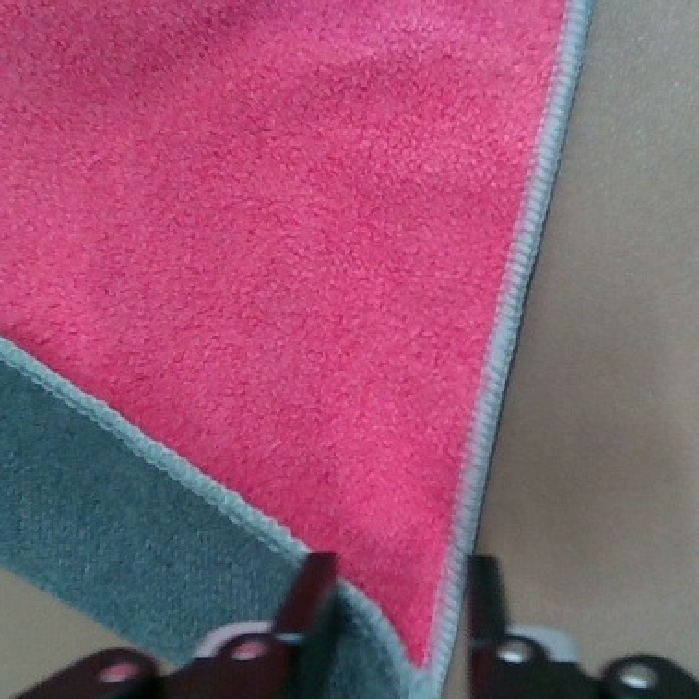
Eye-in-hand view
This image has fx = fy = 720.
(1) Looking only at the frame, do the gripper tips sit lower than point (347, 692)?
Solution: No
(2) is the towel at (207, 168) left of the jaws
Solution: Yes
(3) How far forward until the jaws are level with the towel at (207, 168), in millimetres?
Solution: 31
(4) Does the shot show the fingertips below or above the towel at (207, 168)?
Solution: Below
